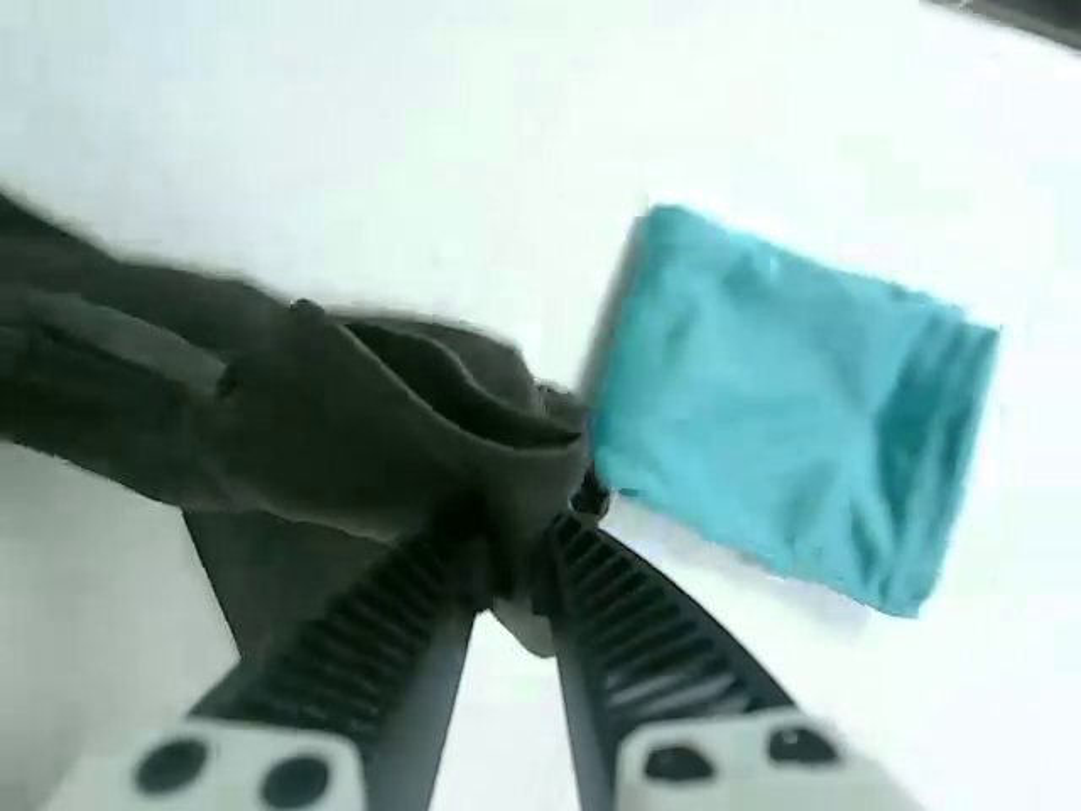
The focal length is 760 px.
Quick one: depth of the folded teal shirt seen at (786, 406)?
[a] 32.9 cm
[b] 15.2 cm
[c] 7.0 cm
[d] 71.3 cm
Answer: a
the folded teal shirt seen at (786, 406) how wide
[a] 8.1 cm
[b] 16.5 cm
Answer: b
